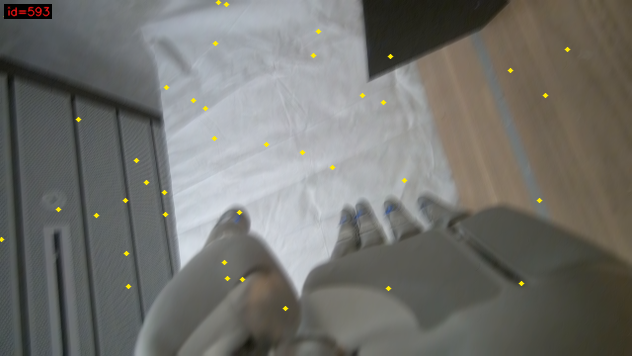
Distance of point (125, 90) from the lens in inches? 51.3 in.
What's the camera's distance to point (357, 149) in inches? 21.8 in.
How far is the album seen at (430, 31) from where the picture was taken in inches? 7.6 in.
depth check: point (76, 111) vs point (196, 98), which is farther Point (76, 111).
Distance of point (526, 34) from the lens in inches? 7.1 in.
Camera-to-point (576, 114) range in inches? 6.2 in.
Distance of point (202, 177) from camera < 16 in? Nope.
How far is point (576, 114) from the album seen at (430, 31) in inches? 4.8 in.
